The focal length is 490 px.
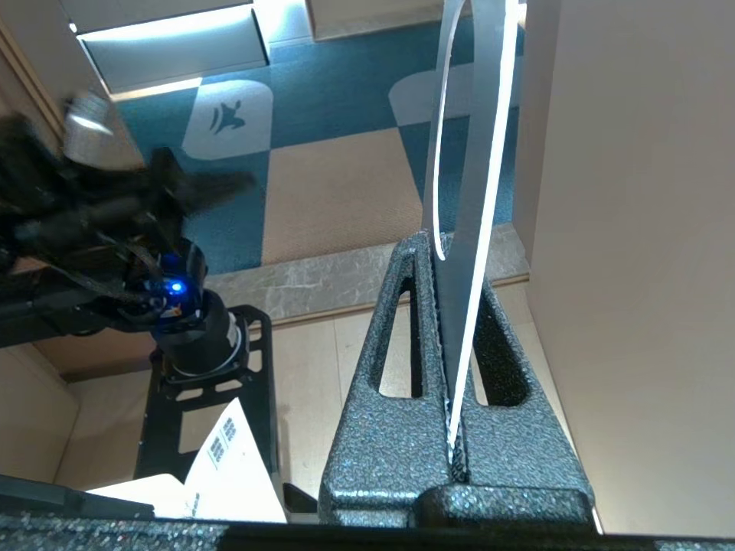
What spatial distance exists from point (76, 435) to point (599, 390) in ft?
3.915

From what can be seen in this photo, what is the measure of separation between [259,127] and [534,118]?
144.7 centimetres

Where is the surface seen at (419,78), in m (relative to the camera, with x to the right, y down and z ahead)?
(0.249, -0.934, 2.335)

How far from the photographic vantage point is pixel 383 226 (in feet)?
5.262

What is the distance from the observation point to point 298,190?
1.827 meters

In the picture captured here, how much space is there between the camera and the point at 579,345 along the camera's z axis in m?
0.910

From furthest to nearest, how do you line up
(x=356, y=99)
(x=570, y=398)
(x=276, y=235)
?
(x=356, y=99)
(x=276, y=235)
(x=570, y=398)

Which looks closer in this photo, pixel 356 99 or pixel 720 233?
pixel 720 233

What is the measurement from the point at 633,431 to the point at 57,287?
759 millimetres

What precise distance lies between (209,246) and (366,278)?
1.921 feet

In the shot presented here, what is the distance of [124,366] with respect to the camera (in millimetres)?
1346

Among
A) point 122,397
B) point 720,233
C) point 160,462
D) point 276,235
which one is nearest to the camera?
point 720,233

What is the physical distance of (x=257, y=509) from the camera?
35.7 cm

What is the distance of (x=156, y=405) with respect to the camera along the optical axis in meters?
0.602

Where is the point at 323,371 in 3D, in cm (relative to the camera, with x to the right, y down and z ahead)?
(-10.9, 23.8, 123.2)

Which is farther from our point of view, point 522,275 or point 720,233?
point 522,275

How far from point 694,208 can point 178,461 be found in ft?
2.000

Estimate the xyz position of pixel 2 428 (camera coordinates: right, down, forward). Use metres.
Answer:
(-0.741, 0.311, 1.022)

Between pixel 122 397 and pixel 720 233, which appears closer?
pixel 720 233

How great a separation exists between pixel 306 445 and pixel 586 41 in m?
0.936

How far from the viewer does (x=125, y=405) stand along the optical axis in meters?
1.263

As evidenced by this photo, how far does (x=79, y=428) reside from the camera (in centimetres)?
123.9

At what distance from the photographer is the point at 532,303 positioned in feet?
4.121
